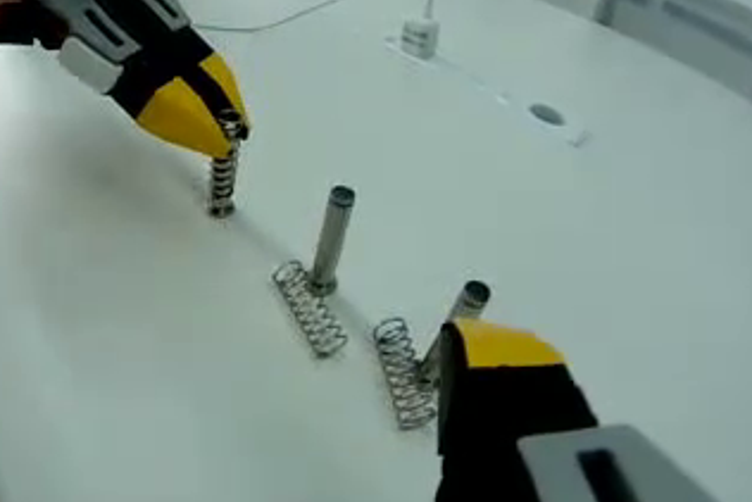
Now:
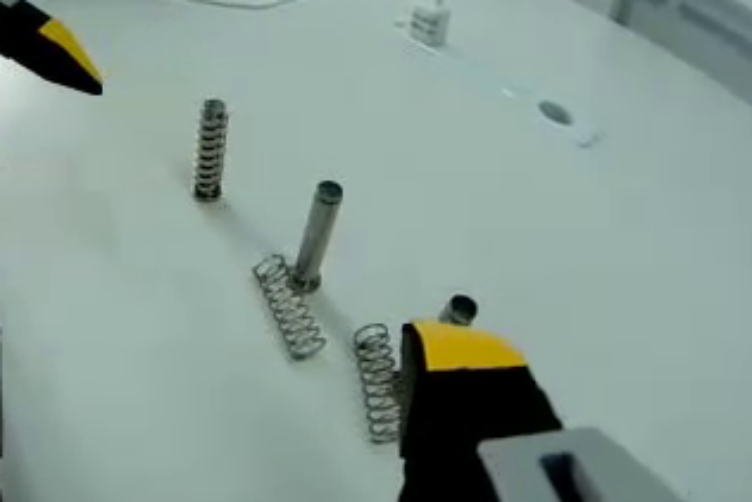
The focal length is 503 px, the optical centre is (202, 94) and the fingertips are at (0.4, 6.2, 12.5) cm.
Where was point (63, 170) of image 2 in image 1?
[79, 191]
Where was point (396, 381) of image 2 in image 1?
[420, 372]
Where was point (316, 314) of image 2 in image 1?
[336, 313]
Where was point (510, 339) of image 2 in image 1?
[539, 334]
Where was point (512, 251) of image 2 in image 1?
[515, 244]
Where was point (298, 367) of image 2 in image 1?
[320, 364]
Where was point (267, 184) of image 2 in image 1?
[279, 194]
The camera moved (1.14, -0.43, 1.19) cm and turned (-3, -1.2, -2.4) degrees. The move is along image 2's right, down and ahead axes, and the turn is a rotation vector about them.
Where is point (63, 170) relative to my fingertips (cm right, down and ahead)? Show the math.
Match in image 1: (79, 191)
Lens distortion: small
Without the rotation = (79, 191) rotated by (3, 1.2, 2.4) degrees = (88, 159)
Disparity in x = 88 − 63 = 25 px
Pixels from centre = 88 − 202 = -114 px
Depth = (focal length × move right − pixels from centre × move ahead) / disparity = (503 × 1.14 − (-114) × 1.19) / 25 = (573.42 − (-135.66)) / 25 = 709.08 / 25 = 28.4 cm
Right of the camera ≈ -8.2 cm
Down from the camera ≈ 4.4 cm
Offset = (right, down, depth) − fingertips = (-8.2, 4.4, 28.4) − (0.4, 6.2, 12.5) = (-8.6, -1.8, 15.9) cm
Between the fingers? no
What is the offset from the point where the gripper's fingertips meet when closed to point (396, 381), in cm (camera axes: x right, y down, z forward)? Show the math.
Match in image 1: (420, 372)
Lens distortion: large, but it mostly cancels out here
Without the rotation = (420, 372) rotated by (3, 1.2, 2.4) degrees = (415, 350)
Disparity in y = 350 − 381 = -31 px
Pixels from centre = 350 − 94 = 256 px
Depth = (focal length × move down − pixels from centre × move ahead) / disparity = (503 × (-0.43) − 256 × 1.19) / (-31) = (-216.29 − 304.64) / (-31) = -520.93 / (-31) = 16.8 cm
Right of the camera ≈ 7.8 cm
Down from the camera ≈ 11.6 cm
Offset = (right, down, depth) − fingertips = (7.8, 11.6, 16.8) − (0.4, 6.2, 12.5) = (7.4, 5.4, 4.3) cm
Between the fingers? no
